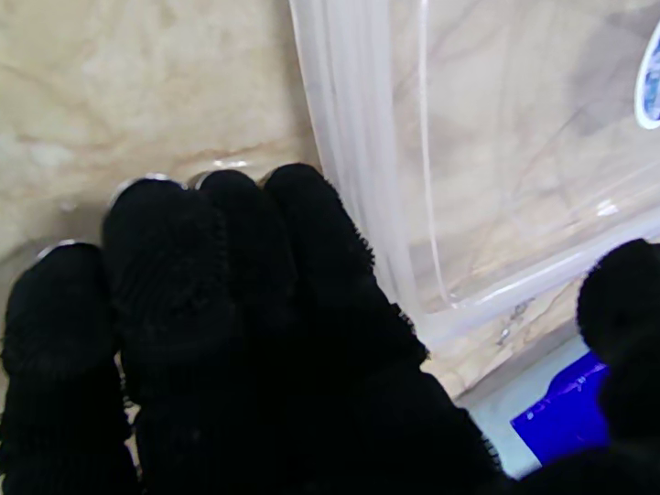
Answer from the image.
More than 200 mm between the camera and point (177, 155)?
Options: No | Yes
No
Work out whether point (374, 325) or the lid at (536, 171) is the more distant one.
Options: point (374, 325) | the lid at (536, 171)
the lid at (536, 171)
How far is point (131, 48) from where the picture was taken?
Options: 41 mm | 85 mm
85 mm
Find the depth of point (200, 354).
Options: 84 mm | 119 mm
84 mm
How far away from the viewer does point (205, 270) sit?
Options: 87 mm | 152 mm
87 mm
How far into the scene is point (226, 220), counting from the camera?
Options: 101 mm | 187 mm
101 mm
Depth of point (280, 184) from the viewer?
Options: 62 mm | 108 mm
108 mm
